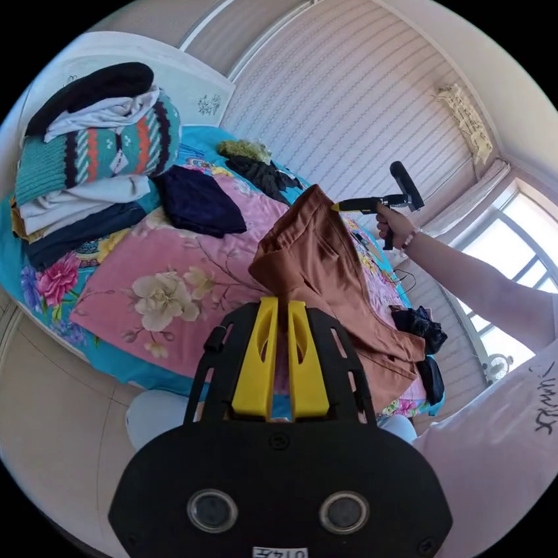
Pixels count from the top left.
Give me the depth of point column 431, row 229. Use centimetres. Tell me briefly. Measured from the camera, point column 431, row 229 is 179.6 centimetres away.
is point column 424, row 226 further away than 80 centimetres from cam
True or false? True.
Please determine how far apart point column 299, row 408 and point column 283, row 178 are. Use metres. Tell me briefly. From point column 299, row 408 to point column 283, row 178 it is 1.424 metres.
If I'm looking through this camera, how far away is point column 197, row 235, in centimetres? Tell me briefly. The camera is separated from point column 197, row 235 by 44.5 centimetres.
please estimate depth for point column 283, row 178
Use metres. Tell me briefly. The range from the camera to point column 283, row 178 is 1.249 metres.
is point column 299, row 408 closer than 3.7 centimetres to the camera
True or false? False.
